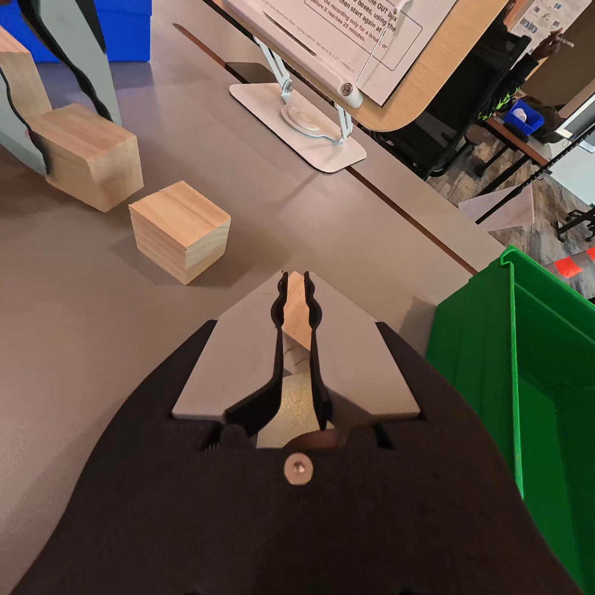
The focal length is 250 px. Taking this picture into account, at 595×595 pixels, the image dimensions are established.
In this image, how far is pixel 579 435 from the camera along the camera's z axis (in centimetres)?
26.9

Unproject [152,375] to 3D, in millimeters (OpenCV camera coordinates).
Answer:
(-42, 23, 73)

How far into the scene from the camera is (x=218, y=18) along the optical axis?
0.548 meters

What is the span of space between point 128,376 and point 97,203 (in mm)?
150

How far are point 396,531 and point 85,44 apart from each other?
288mm

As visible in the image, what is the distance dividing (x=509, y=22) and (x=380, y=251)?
108.89 inches

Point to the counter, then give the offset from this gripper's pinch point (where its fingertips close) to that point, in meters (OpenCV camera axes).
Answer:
(322, 225), offset (0.032, -0.078, 0.169)

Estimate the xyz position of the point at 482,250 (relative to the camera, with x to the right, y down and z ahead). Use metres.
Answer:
(0.338, -0.086, 0.455)

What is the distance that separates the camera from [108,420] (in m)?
0.152

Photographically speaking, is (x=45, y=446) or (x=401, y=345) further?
(x=45, y=446)

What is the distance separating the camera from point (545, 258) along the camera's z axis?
8.754 feet

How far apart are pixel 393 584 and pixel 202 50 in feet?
2.159

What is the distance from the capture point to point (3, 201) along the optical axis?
0.193 m

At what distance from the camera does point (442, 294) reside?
0.342m

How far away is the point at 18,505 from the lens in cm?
12.3

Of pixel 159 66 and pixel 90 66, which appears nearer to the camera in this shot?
pixel 90 66

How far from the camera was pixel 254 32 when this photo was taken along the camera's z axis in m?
0.303

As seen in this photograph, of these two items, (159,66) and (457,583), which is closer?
(457,583)
